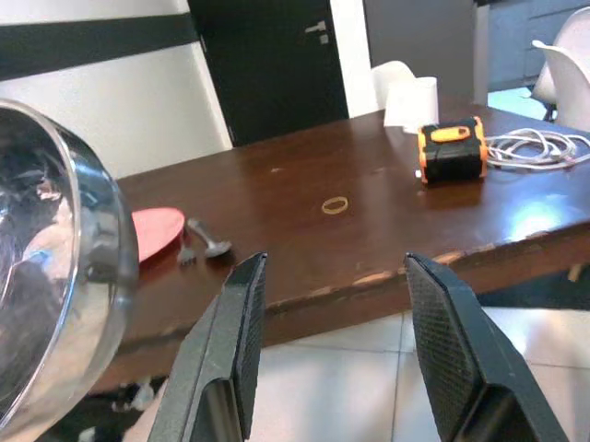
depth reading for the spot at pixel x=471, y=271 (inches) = 14.6
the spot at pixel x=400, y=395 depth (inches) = 38.5
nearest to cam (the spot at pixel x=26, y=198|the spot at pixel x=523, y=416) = spot at pixel x=523, y=416
